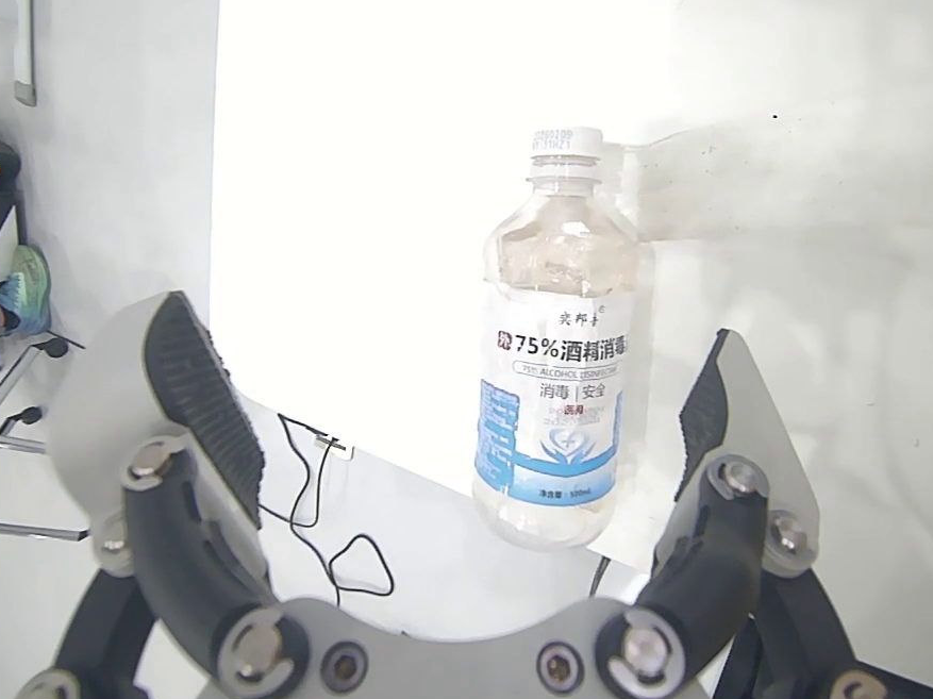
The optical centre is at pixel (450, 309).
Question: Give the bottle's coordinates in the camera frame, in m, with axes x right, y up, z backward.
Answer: (0.038, 0.018, -0.197)

